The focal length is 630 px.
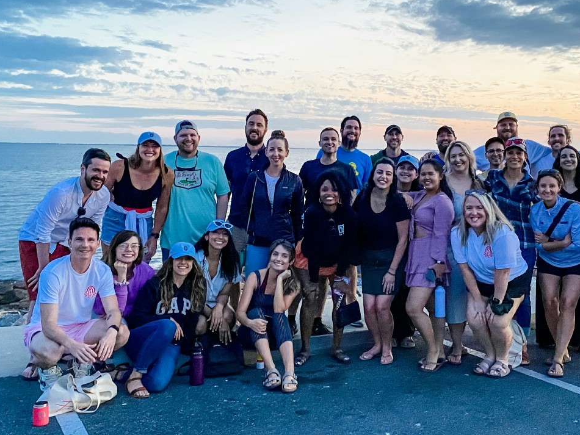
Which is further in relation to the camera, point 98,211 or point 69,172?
point 69,172

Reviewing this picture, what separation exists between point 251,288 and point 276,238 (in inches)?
22.7

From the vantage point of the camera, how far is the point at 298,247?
618cm

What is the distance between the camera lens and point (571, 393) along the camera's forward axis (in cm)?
504

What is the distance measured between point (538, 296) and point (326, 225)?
2.34 meters

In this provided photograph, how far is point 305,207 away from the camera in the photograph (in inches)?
256

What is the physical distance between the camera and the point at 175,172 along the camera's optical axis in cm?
659

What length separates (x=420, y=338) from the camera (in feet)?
22.7

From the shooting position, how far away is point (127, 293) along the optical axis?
569 cm

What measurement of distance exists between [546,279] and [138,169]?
4.05m

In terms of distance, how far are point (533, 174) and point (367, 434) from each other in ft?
12.2

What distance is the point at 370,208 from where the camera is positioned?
5945mm

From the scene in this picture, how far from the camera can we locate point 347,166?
22.6 ft

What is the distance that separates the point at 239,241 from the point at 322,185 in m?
1.11

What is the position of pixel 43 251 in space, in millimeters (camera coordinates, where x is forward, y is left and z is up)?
(5750, 2137, -291)

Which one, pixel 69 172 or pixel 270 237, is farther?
pixel 69 172

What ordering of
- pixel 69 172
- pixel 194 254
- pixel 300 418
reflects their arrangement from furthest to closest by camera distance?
pixel 69 172, pixel 194 254, pixel 300 418

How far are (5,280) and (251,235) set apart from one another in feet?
47.6

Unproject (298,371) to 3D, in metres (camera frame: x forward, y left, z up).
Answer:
(5.77, -0.09, -1.39)

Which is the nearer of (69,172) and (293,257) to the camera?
(293,257)

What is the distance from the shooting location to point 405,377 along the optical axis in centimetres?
556

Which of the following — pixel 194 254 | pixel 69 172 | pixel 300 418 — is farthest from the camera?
pixel 69 172

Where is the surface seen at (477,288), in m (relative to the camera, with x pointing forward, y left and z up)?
(5.57, -1.69, -0.65)
